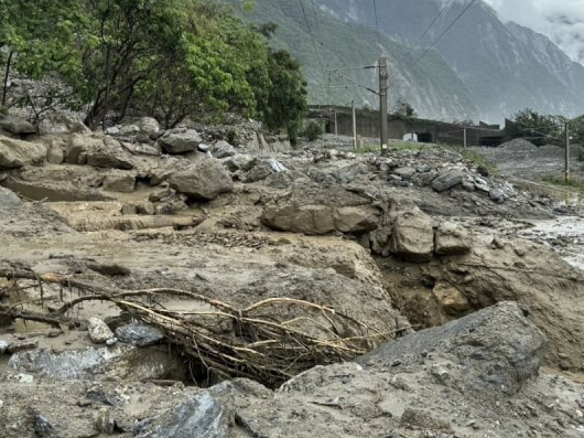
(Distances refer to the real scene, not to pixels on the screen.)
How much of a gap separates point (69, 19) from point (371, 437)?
503 inches

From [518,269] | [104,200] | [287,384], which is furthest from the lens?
[104,200]

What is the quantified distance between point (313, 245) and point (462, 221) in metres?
6.74

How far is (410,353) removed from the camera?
362 centimetres

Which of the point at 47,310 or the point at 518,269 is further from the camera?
the point at 518,269

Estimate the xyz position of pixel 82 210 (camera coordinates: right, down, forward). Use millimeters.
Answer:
(-3167, -139, 8819)

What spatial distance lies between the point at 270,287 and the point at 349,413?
2108 mm

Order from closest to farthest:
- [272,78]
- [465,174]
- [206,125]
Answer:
1. [465,174]
2. [206,125]
3. [272,78]

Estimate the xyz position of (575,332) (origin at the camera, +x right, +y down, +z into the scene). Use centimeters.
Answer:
(260, 104, 538)

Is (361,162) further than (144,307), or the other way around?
(361,162)

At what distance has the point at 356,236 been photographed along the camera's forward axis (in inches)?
285

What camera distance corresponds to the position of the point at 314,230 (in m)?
7.45

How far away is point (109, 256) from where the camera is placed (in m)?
6.23

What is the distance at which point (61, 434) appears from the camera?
8.03 ft

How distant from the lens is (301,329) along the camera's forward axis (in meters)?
4.19

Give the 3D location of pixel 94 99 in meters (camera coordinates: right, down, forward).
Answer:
(-5.62, -3.39, 16.45)

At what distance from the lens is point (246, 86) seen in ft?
59.4

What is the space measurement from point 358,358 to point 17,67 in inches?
465

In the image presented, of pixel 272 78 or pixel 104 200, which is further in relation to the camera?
pixel 272 78

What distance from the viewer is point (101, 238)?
7.28 metres

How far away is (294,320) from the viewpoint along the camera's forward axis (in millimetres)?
3955

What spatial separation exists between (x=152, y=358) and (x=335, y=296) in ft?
5.58

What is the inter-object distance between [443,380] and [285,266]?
276 cm
